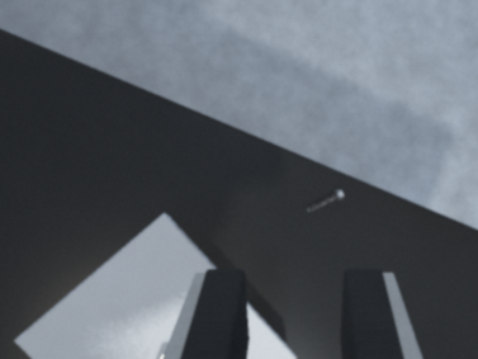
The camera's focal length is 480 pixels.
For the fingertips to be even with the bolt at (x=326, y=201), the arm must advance 5 in.
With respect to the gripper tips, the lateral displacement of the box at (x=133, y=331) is 3 in to the left.
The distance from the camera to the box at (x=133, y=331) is 8 in.
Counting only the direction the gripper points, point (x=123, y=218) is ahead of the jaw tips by 4 in.
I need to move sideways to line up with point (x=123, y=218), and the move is 3 in to the left.
